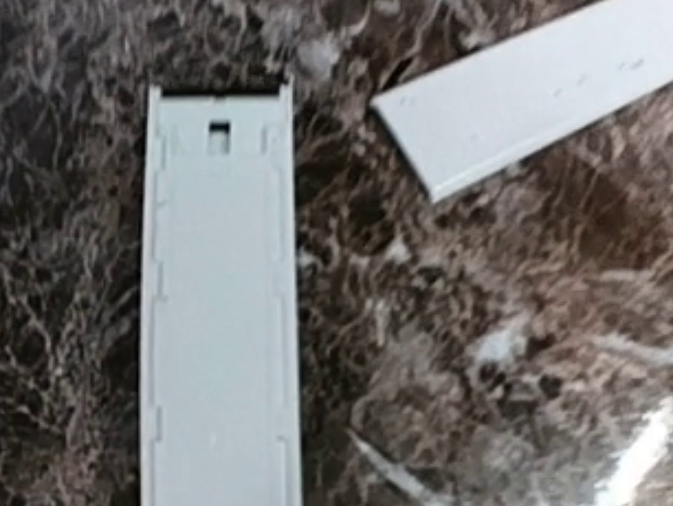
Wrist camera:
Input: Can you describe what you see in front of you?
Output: Two long, flat, pale pieces that look like plastic rest on a brown, marble-patterned surface. The one on the left stands upright in the view and has raised edges and a small opening near its top, while the other lies at an angle in the upper right. A bright reflection shows at the lower right.
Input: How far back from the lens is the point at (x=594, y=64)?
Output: About 7.2 in
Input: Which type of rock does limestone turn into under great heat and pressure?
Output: Marble, a metamorphic rock.
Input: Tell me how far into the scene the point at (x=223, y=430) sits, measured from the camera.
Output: About 5.1 in
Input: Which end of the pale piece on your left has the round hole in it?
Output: The top end, but the hole is rectangular.
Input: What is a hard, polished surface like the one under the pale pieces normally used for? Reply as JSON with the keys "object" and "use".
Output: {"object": "marble-patterned surface", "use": "placing things on or working on, as a tabletop or counter"}
